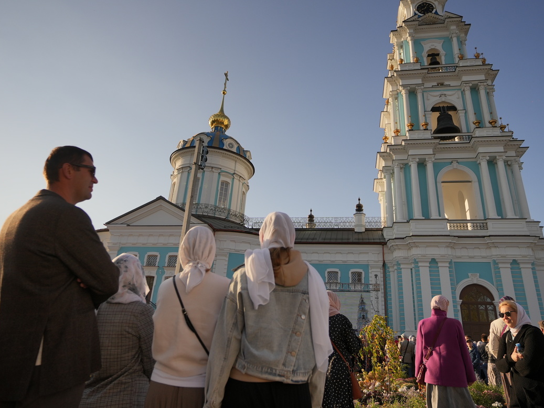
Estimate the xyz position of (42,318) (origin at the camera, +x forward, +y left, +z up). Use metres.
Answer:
(2.02, 1.18, -0.59)

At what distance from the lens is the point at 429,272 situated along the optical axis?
18.2 meters

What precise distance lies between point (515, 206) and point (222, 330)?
2101cm

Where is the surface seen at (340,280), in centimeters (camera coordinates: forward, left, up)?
(2070, -382, -423)

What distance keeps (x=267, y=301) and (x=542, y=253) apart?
67.3 feet

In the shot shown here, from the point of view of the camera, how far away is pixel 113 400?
273cm

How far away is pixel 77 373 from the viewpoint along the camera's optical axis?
2.12 metres

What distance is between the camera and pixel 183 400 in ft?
8.48

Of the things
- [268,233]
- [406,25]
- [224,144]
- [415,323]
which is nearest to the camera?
[268,233]

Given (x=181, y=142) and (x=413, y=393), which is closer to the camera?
(x=413, y=393)

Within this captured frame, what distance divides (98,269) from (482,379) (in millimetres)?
14337

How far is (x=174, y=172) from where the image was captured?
28790mm

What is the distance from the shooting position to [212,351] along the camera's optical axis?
240 centimetres

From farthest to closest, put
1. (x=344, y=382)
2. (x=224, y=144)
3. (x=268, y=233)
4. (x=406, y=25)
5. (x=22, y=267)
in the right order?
(x=224, y=144), (x=406, y=25), (x=344, y=382), (x=268, y=233), (x=22, y=267)

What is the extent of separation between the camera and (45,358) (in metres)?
2.00

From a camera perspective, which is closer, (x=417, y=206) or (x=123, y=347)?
(x=123, y=347)

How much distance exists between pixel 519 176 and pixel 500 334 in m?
18.2

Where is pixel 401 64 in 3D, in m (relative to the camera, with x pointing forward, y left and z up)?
(23.10, -8.11, 8.75)

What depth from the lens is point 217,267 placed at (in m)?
20.9

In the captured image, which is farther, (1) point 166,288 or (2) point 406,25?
(2) point 406,25

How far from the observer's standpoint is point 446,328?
16.7 feet

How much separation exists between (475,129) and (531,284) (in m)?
8.49

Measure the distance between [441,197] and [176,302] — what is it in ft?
64.2
